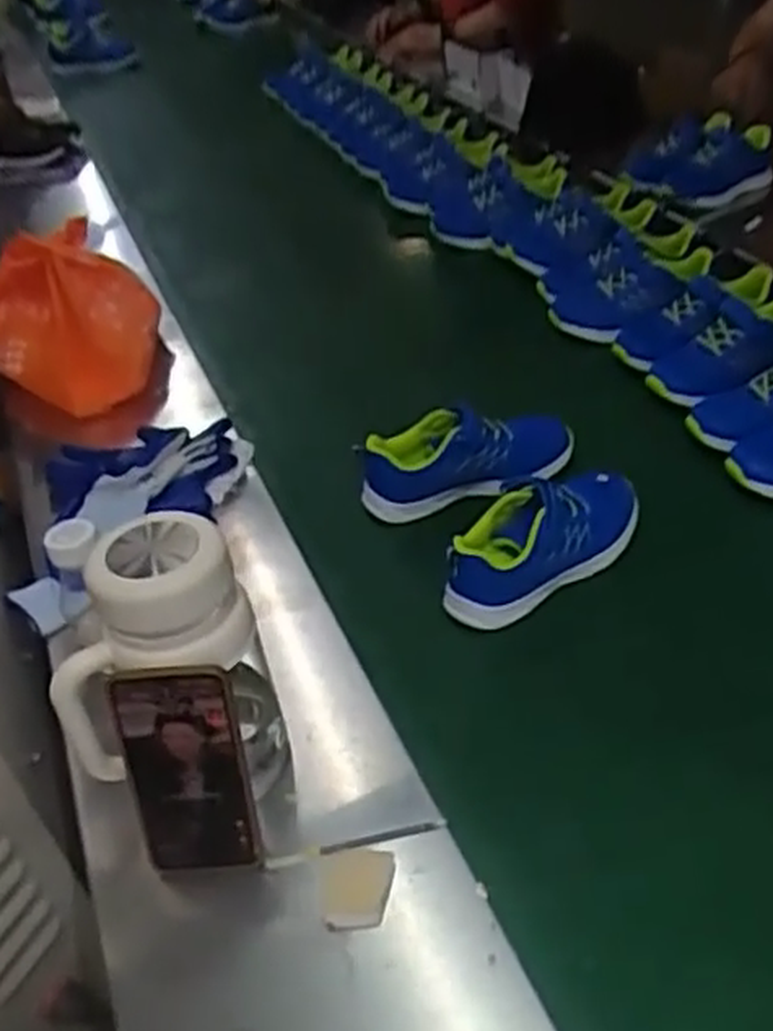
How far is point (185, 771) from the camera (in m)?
0.625
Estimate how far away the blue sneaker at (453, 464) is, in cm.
100.9
